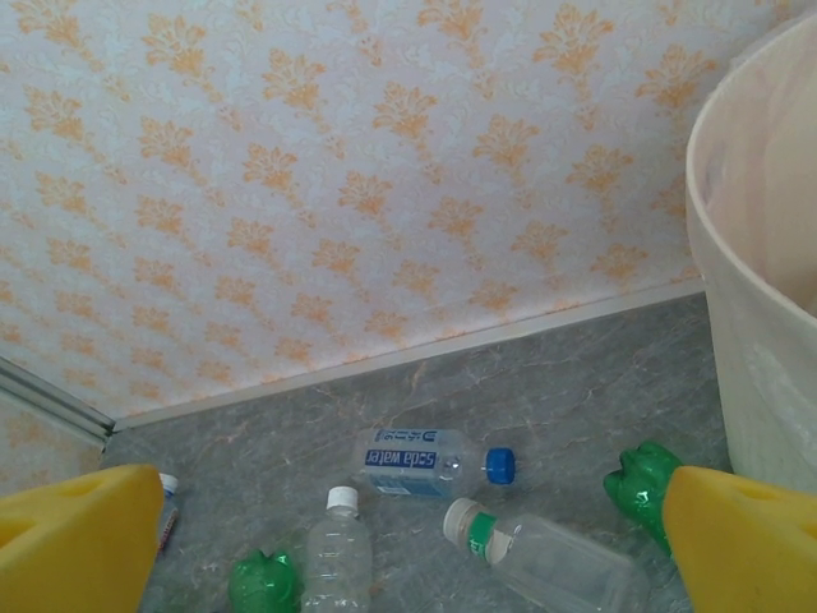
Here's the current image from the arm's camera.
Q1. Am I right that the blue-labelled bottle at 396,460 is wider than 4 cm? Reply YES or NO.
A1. YES

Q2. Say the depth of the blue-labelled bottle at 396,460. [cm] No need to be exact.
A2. I'd say 48 cm.

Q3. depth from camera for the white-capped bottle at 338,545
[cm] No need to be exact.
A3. About 46 cm from the camera.

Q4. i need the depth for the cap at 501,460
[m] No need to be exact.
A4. Its depth is about 0.45 m.

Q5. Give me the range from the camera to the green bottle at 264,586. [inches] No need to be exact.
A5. Maybe 18 in.

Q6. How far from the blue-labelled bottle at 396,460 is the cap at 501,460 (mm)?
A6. The distance is about 101 mm.

